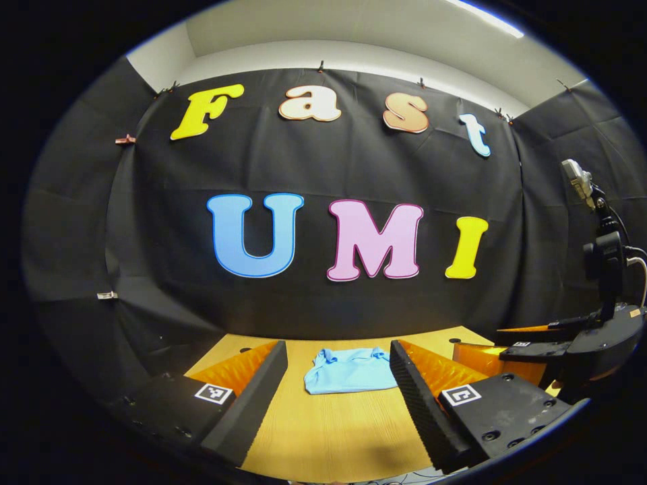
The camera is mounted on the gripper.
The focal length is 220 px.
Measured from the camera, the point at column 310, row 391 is 45 centimetres away.
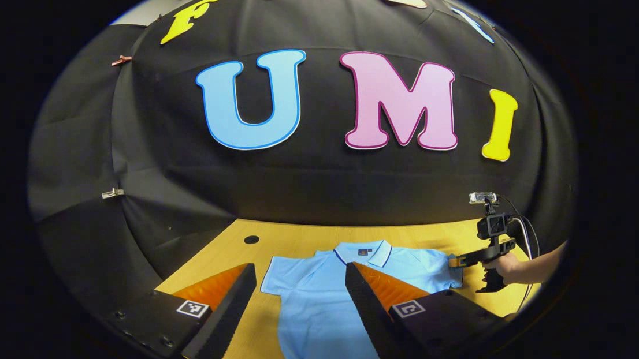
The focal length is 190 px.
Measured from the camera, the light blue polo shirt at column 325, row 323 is 24 centimetres away.
